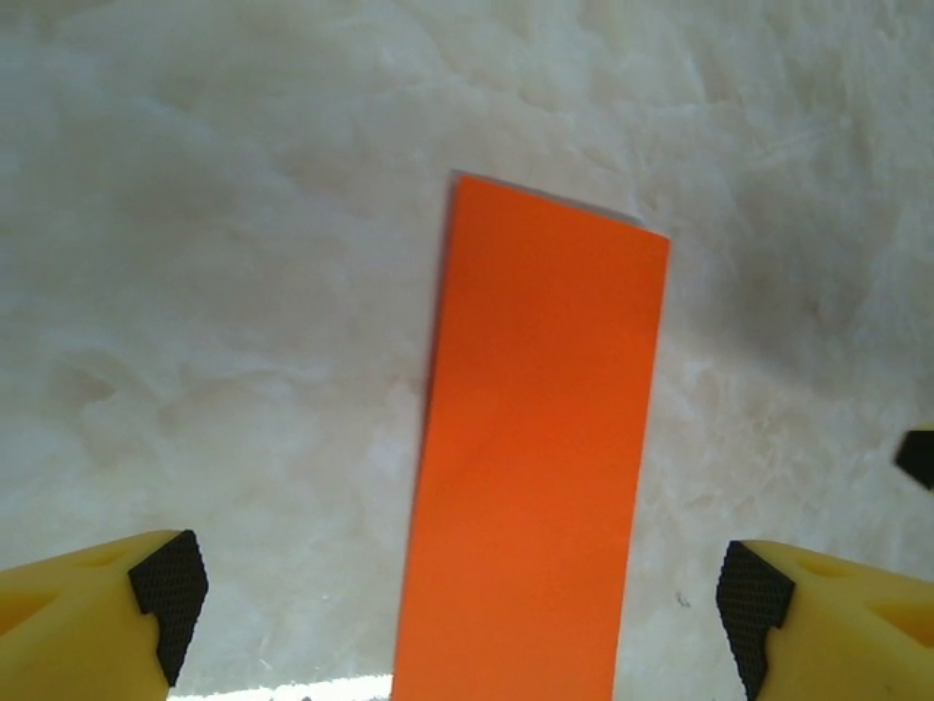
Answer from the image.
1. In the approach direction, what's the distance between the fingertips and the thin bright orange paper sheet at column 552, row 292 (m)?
0.138 metres
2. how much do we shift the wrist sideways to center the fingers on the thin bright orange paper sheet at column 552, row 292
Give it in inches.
1.3 inches right
